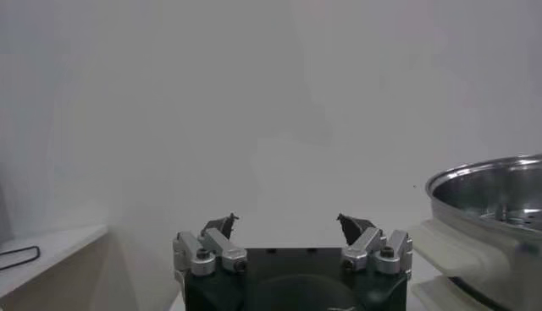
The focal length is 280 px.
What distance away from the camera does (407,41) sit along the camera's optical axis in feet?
1.924

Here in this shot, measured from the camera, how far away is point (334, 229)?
2.113ft

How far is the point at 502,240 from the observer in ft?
0.688

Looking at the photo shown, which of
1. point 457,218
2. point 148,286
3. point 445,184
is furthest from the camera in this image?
point 148,286

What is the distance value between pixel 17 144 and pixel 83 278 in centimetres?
35.1

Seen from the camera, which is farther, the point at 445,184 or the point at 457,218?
the point at 445,184

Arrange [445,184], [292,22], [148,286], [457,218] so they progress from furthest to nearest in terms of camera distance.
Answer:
1. [148,286]
2. [292,22]
3. [445,184]
4. [457,218]

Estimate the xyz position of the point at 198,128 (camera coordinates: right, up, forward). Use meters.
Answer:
(-0.164, 0.062, 0.617)

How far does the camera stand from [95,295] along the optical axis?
67.9cm

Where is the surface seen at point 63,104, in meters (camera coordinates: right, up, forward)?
(-0.469, 0.117, 0.617)

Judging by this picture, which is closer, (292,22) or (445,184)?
(445,184)

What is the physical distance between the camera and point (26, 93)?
2.025ft

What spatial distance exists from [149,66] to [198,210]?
33.6 cm

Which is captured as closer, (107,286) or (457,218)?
(457,218)

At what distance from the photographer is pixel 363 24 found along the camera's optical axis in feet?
1.910

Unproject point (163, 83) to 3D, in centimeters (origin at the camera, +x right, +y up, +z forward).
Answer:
(-23.7, 16.0, 60.5)

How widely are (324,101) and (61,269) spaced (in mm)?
738

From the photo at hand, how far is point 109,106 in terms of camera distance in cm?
61.5

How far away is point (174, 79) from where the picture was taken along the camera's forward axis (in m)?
0.604

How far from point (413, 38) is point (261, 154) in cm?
40.8

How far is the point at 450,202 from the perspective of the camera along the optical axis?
1.156 ft

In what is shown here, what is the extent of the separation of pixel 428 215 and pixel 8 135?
3.223 ft

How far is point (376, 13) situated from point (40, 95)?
75.6cm
